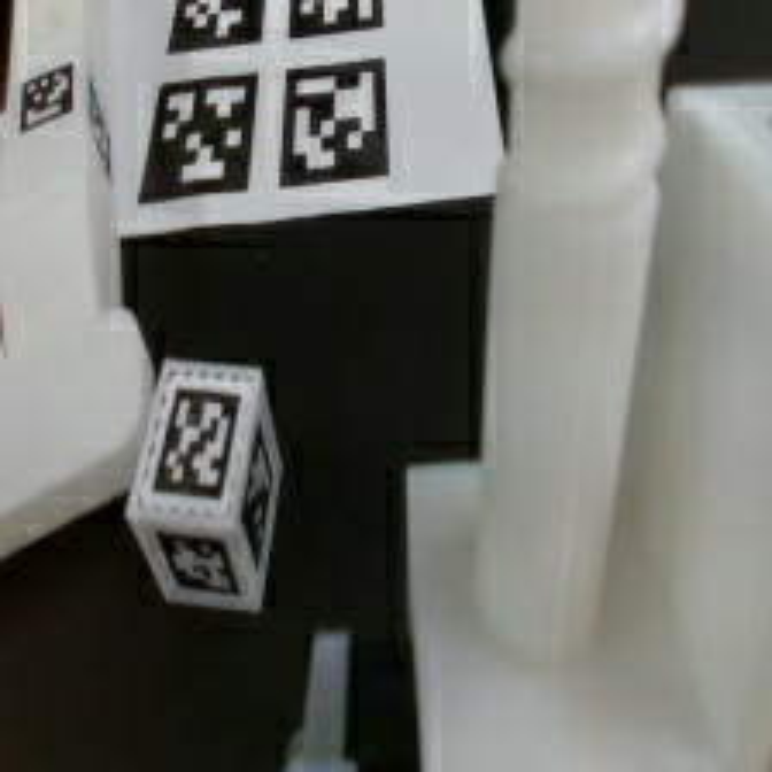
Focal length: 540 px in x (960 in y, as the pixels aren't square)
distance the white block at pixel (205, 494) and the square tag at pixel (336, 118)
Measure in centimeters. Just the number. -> 13.5
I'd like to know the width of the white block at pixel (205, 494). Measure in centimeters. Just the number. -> 4.1
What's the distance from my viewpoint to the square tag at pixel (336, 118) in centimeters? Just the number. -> 24.9
